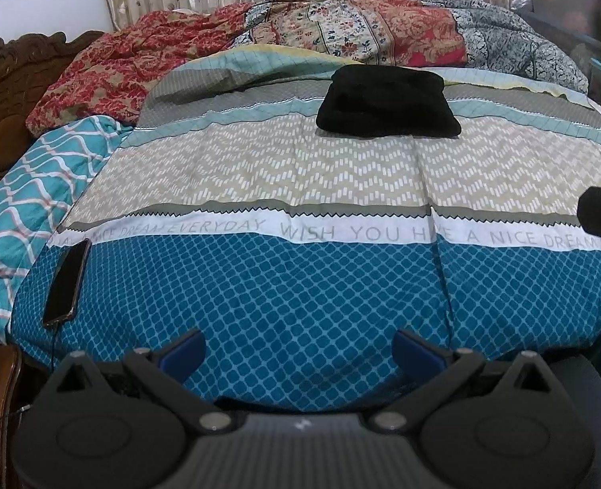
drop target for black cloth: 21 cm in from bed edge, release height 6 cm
Depth to point x=407, y=300, please. In centimetres, please. Answer: 24.0 cm
With point x=500, y=473 as zero, what's the depth of point x=372, y=189? In centimetres, please. Answer: 33.1 cm
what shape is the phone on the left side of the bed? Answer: thin rounded rectangle
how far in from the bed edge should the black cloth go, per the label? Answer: 21 cm
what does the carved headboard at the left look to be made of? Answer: It looks like dark brown wood.
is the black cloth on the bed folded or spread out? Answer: It's folded into a compact bundle.
What depth would a depth sensor at the camera report for the bedspread at x=295, y=296? In centimetres, please. Answer: 26.7 cm
